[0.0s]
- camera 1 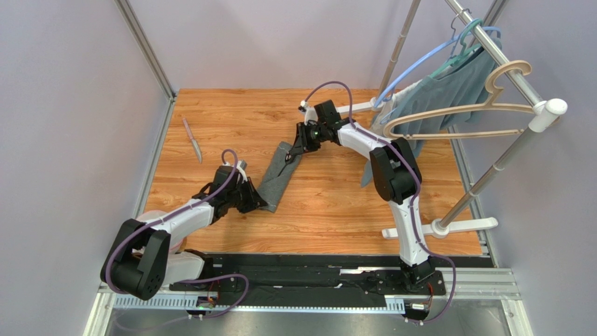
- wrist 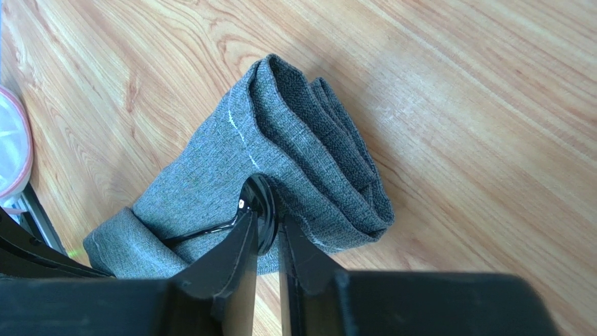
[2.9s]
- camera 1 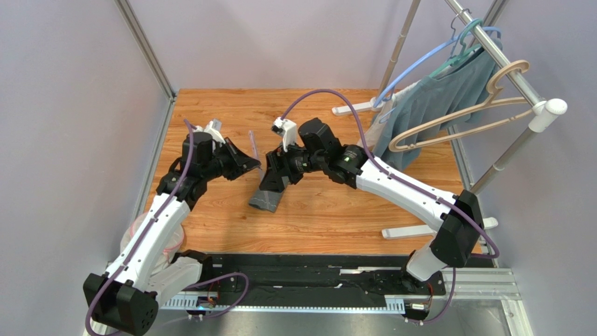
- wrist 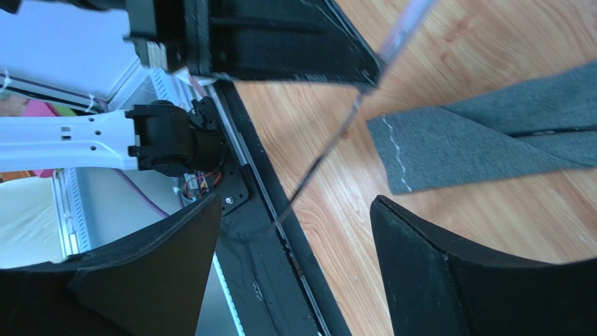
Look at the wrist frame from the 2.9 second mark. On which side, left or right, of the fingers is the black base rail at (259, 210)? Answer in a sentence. Pretty sure it's left.
